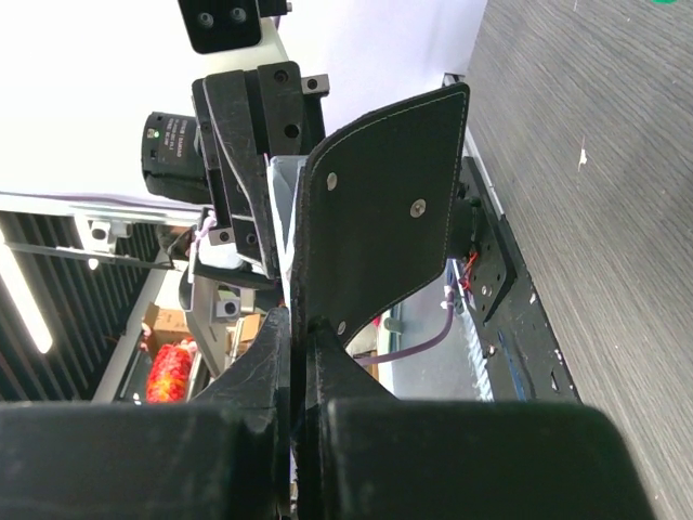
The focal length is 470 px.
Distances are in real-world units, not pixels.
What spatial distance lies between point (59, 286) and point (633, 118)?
392.4 cm

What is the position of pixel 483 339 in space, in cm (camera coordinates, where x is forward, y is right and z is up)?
(45.0, 12.8, -7.5)

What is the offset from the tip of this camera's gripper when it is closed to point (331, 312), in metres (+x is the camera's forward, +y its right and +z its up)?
(0.020, 0.009, 0.001)

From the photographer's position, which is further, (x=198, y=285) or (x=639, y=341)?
(x=198, y=285)

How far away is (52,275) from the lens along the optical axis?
332.1 cm

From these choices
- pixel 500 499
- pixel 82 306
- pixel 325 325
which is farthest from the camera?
pixel 82 306

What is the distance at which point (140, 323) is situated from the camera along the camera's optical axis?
380.6 cm

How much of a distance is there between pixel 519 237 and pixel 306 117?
23.4cm

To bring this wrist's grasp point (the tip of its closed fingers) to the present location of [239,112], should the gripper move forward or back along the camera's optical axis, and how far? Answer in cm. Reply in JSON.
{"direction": "forward", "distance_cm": 9.5}

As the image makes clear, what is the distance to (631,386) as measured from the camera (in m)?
0.259

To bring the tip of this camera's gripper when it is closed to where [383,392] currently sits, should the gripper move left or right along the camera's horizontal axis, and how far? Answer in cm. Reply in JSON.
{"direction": "right", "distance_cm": 2.1}

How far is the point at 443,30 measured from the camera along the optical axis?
657mm

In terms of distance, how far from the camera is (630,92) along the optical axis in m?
0.287

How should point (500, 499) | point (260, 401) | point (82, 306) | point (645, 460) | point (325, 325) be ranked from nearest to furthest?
1. point (500, 499)
2. point (260, 401)
3. point (325, 325)
4. point (645, 460)
5. point (82, 306)

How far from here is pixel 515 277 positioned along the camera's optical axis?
410 millimetres

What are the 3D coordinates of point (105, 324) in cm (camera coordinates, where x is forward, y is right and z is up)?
(379.8, -203.8, -54.4)

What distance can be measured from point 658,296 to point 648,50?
0.140 metres

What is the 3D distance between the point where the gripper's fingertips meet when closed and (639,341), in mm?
203

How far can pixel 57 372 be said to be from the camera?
346.2 centimetres

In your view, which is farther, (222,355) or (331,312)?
(222,355)

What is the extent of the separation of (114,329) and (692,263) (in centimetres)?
422.6

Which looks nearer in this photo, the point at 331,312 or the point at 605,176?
the point at 331,312

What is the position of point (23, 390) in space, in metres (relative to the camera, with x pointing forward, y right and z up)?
(3.099, -2.277, -0.920)

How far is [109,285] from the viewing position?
146.26 inches

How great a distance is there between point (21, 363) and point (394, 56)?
348.4 cm

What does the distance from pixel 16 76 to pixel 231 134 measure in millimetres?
649

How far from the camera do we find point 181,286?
782 mm
